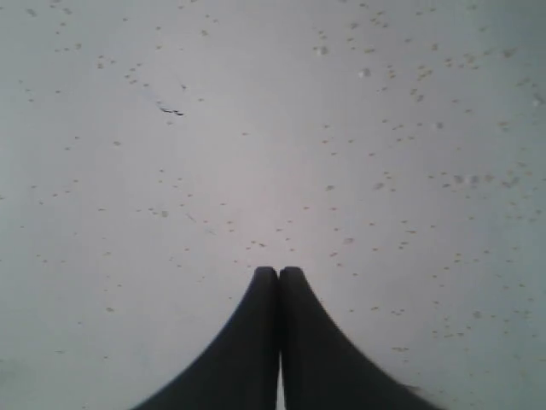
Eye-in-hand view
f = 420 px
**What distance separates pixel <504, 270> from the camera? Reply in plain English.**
In camera coordinates, pixel <504, 270> has a depth of 256 millimetres.

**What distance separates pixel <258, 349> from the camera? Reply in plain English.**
In camera coordinates, pixel <258, 349> has a depth of 76 millimetres.

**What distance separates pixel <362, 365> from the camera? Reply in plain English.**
In camera coordinates, pixel <362, 365> has a depth of 71 millimetres.

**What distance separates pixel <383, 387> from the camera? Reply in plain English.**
In camera coordinates, pixel <383, 387> has a depth of 64 millimetres.

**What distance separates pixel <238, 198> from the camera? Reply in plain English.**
In camera coordinates, pixel <238, 198> has a depth of 263 millimetres.

